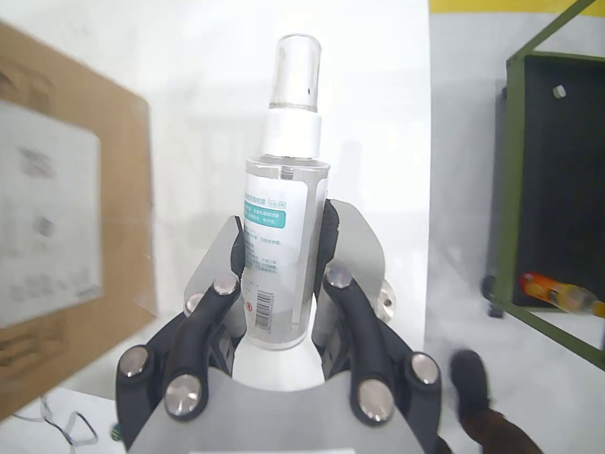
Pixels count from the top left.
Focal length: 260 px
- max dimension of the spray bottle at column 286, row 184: 0.138 metres
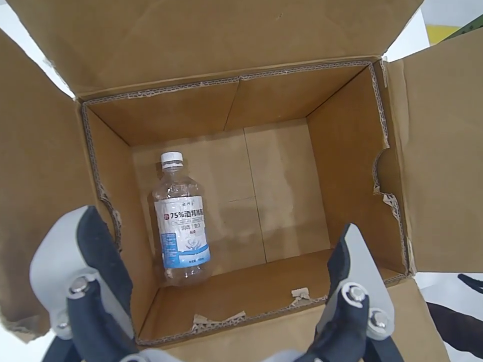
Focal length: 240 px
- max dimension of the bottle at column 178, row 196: 0.180 metres
